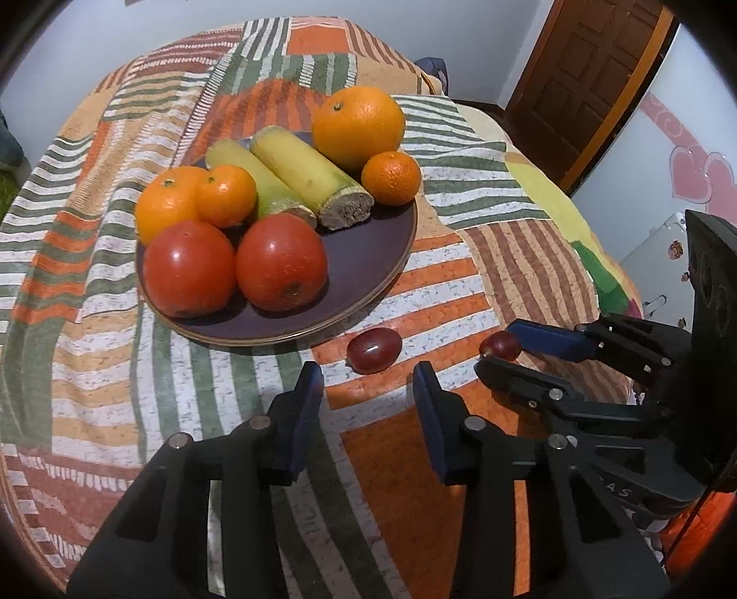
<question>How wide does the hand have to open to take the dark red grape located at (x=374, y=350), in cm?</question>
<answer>About 3 centimetres, judging by the image.</answer>
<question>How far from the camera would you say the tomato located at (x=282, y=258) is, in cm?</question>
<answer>Maybe 11 centimetres.</answer>
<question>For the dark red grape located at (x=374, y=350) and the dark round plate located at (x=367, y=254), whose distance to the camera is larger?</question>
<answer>The dark round plate is further away.</answer>
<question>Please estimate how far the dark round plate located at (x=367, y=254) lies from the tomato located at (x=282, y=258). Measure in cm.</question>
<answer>That's roughly 6 centimetres.</answer>
